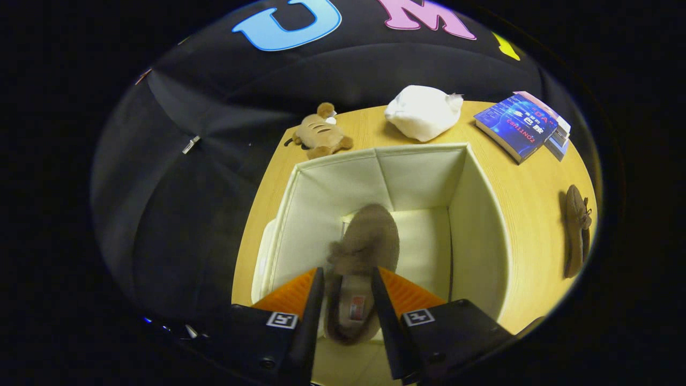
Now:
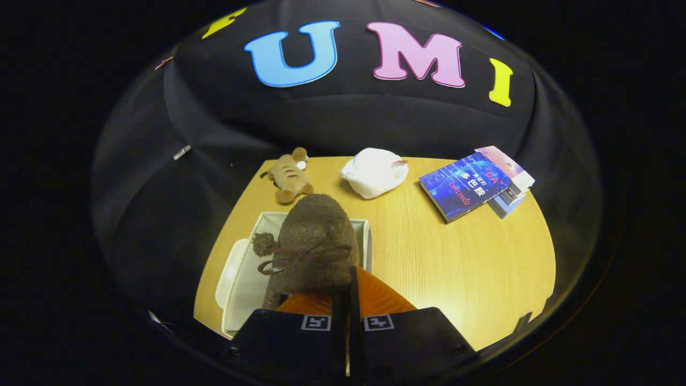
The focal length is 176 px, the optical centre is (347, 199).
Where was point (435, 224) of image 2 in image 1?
[508, 165]
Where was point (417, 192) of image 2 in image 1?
[475, 131]
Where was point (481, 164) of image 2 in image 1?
[526, 104]
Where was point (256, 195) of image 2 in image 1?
[284, 164]
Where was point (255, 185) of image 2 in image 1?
[281, 155]
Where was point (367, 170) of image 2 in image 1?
[418, 106]
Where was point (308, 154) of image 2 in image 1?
[336, 110]
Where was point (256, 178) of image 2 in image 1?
[280, 148]
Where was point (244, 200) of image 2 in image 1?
[271, 174]
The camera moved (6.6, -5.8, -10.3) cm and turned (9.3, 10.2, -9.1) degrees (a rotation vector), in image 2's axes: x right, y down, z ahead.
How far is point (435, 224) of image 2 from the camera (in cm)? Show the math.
Same point in image 1: (508, 165)
Lens distortion: too large to triangulate
Estimated depth ≈ 41.7 cm
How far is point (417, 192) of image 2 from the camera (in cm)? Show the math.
Same point in image 1: (475, 131)
Lens distortion: too large to triangulate
Estimated depth ≈ 50.3 cm
